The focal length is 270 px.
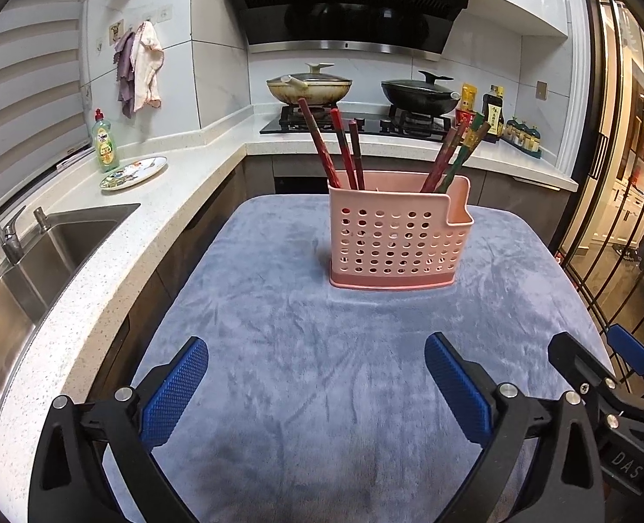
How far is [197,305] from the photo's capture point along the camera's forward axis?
1.101 ft

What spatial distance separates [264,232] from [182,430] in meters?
0.352

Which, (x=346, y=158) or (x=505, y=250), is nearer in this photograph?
(x=346, y=158)

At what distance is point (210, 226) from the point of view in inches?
21.76

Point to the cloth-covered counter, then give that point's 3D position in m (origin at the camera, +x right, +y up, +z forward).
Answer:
(313, 345), at (-0.009, -0.095, 0.293)

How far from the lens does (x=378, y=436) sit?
21.0 cm

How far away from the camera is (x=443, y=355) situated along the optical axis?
0.304ft

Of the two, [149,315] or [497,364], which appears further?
[149,315]

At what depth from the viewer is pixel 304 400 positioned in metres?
0.242

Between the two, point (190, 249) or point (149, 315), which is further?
point (190, 249)

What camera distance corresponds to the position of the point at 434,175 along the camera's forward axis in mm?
299

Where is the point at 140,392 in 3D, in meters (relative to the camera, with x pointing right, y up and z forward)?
(-0.060, -0.044, 0.065)

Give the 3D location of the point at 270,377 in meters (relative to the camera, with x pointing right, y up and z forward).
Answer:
(-0.054, -0.124, 0.262)

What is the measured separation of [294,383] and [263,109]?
1276 mm

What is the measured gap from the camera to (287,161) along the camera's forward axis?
30.14 inches

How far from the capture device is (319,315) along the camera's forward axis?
326 millimetres

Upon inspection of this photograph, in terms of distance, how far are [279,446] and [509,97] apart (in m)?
1.714

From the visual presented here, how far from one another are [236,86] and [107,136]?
580 millimetres
